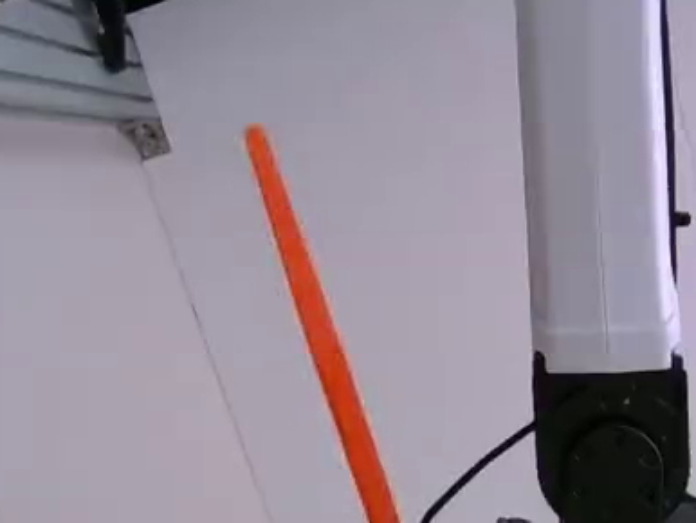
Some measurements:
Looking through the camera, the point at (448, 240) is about 0.799 m away.
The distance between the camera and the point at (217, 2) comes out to 0.822 m.
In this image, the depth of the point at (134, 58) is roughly 0.834 m.
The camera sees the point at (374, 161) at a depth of 0.804 m.
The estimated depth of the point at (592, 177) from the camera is 0.251 m.
